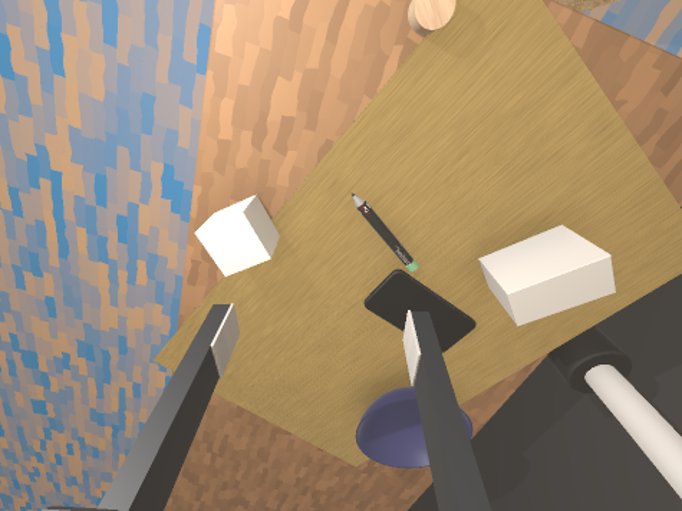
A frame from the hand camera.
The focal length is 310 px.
Which one is closer to the lens, the cylinder located at <431, 7> or the marker located at <385, 233>, in this image?
Answer: The cylinder, by the look of it.
Depth reading at the bowl located at <396, 429>?
Answer: Maybe 55.3 centimeters.
Range to the phone located at <418, 297>?
Answer: Somewhere near 42.0 centimeters.
Is point <661, 174> nearer to the point the photo was taken from than point <273, 353>?
Answer: Yes.
Is the separation between the cube located at <239, 236> and the camera under 10 centimeters?
Answer: No.
How much distance separates the camera from point <69, 144>?
Answer: The depth is 92.1 centimeters.
